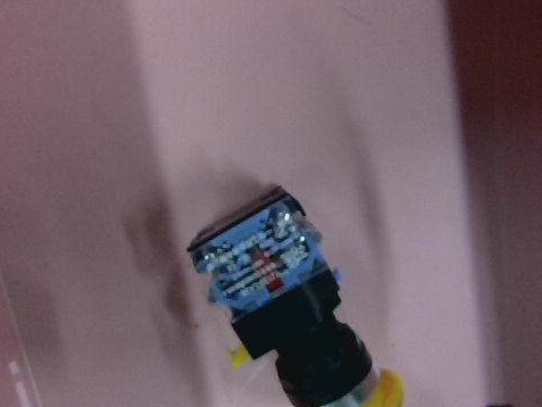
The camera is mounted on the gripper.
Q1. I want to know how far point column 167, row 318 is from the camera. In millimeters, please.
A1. 177 millimeters

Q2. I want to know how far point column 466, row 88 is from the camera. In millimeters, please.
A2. 173 millimeters

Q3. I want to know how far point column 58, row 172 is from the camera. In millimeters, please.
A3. 167 millimeters

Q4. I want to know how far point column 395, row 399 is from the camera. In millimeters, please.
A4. 153 millimeters

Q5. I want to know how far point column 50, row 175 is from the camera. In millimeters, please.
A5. 167 millimeters

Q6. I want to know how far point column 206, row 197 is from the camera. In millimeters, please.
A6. 172 millimeters

